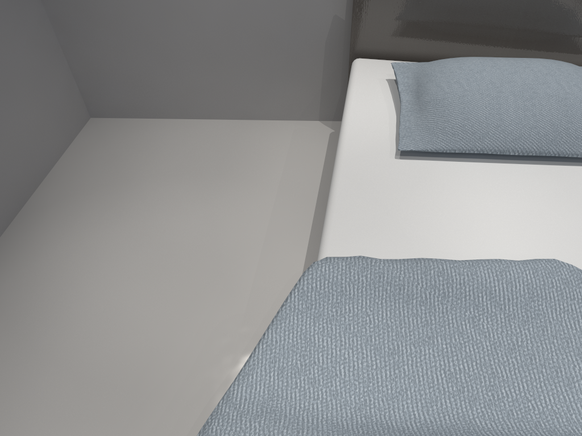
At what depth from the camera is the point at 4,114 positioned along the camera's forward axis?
1.89 m

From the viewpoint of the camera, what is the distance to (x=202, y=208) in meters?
2.03

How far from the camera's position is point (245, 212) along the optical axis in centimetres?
201

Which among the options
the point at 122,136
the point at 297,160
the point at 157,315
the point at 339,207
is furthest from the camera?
the point at 122,136

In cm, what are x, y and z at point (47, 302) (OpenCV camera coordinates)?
(-86, 30, 177)

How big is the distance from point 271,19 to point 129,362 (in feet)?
4.51

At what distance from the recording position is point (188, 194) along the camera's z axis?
82.1 inches

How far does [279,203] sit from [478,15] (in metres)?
1.00

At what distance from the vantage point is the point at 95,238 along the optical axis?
195cm

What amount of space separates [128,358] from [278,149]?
1084mm

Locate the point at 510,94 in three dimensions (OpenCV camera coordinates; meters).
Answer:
(0.67, -0.38, 1.53)

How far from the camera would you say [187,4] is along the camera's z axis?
77.2 inches

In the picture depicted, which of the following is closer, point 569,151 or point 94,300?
point 569,151

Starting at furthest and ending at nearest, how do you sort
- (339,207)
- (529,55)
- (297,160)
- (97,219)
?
(297,160) → (97,219) → (529,55) → (339,207)

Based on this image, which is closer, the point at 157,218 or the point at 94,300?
the point at 94,300

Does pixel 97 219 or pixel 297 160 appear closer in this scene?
pixel 97 219

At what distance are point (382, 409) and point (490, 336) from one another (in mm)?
308

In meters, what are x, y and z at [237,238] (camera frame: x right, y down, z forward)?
(-0.20, 0.08, 1.93)

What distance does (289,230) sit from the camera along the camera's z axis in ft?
6.38

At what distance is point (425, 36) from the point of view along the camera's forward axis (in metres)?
1.87

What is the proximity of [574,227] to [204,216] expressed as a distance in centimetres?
128

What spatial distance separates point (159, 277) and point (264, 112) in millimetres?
947

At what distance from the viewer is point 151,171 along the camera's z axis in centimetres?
218
